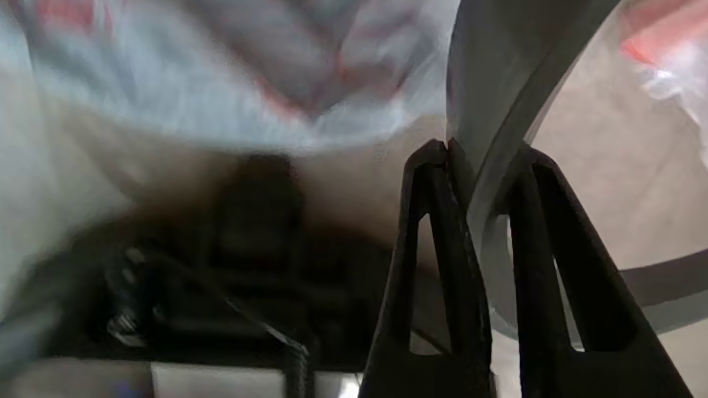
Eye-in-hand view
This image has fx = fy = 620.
Relative to the camera, the spot at pixel column 339, row 368 sits at a depth of 0.439 m.
Relative to the camera, the spot at pixel column 304, row 73 sits at a depth of 0.259 m.
Relative to the camera, the spot at pixel column 8, row 118 sits at a depth of 0.601 m.
Relative to the camera, the spot at pixel column 73, row 348 sits at a depth of 0.432 m.
Relative to the camera, the spot at pixel column 342, row 10 sits at a depth of 0.269 m.
Relative to the camera, the spot at pixel column 225, row 47 sits at a depth of 0.255 m.
From where the picture was taken, the spot at pixel column 148, row 270 is about 0.432 m away.
